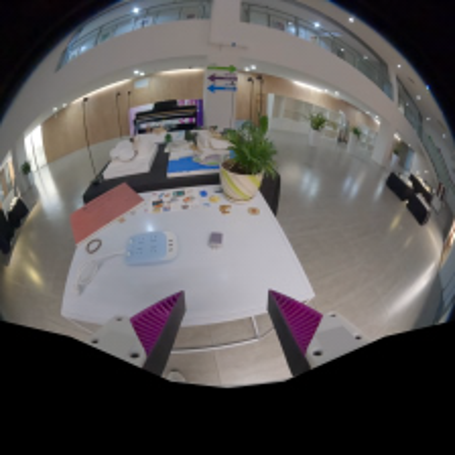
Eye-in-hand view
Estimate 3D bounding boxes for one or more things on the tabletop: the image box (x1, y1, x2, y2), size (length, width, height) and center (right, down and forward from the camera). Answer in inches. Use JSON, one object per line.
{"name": "light blue power strip", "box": [126, 232, 177, 266], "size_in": [6.3, 4.5, 1.3], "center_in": [-9.5, 2.7, 20.6]}

